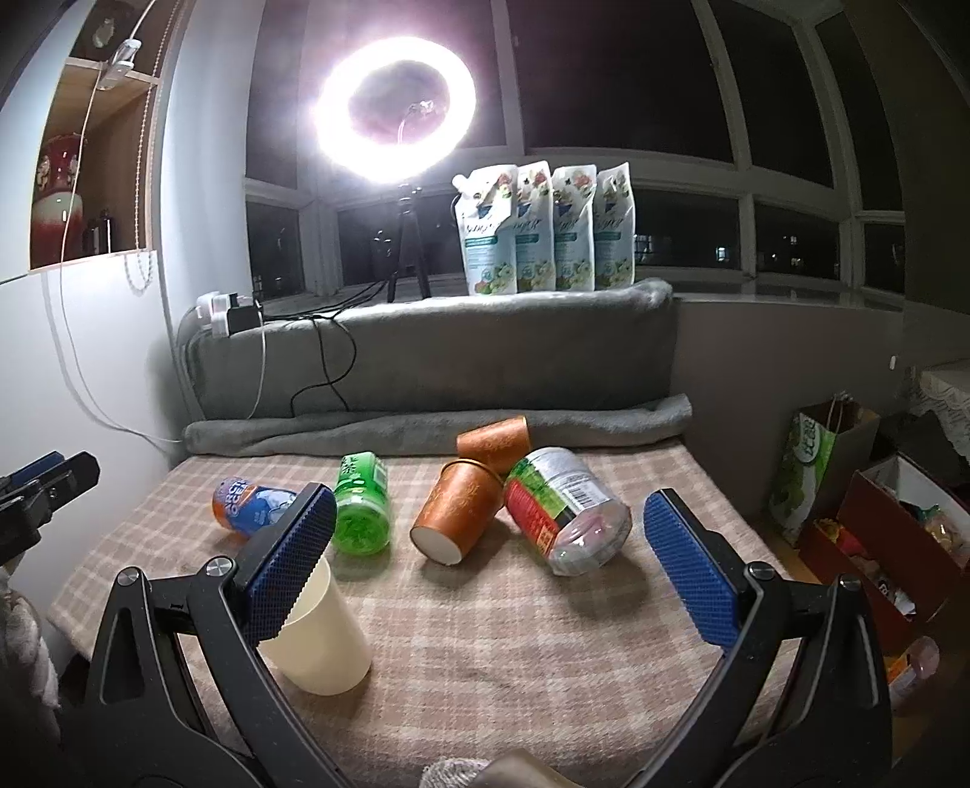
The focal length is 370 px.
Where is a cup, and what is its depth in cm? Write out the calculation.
Position in the image: (462, 502)
Edge pixels: (428, 496), (486, 526)
Span in pixels = sqrt((486 - 428)**2 + (526 - 496)**2) = 65 px
Real span ~ 5.8 cm
Distance from the camera = focal length * real span / span in pixels = 370 * 5.8 / 65 = 33.0 cm
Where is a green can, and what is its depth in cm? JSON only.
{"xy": [362, 531], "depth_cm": 31.0}
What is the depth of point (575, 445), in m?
0.477
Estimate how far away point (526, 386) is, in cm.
51.7
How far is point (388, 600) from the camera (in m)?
0.265
